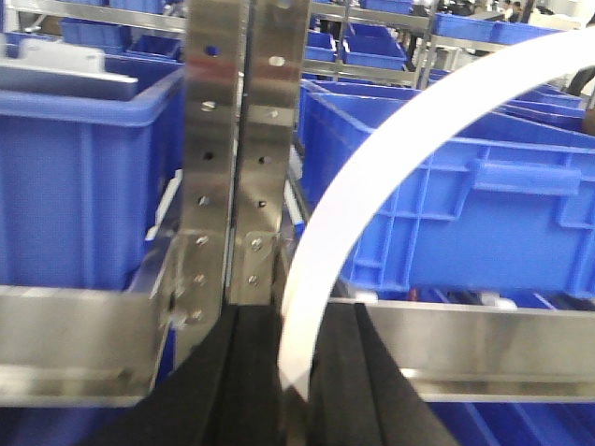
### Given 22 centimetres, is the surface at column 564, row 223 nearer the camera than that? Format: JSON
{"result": false}

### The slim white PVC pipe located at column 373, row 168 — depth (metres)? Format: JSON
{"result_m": 0.098}

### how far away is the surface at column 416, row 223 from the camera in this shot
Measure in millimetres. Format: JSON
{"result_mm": 449}

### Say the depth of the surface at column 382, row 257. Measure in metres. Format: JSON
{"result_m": 0.452}

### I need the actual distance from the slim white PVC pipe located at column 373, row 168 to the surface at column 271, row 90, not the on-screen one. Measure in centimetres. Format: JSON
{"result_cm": 35.8}

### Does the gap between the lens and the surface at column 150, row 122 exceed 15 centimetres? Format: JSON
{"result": true}

